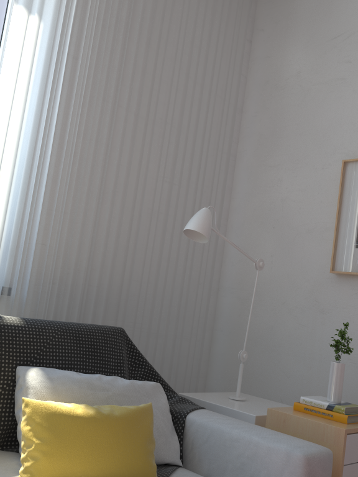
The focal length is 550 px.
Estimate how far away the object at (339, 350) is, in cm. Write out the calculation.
Edges: (343, 323), (338, 404)
Actual span ≈ 29.0 cm
Span in the image = √((343 − 338)² + (404 − 323)²) = 81 px
Distance = focal length × actual span ÷ span in the image = 550 × 29.0 ÷ 81 = 196.9 cm
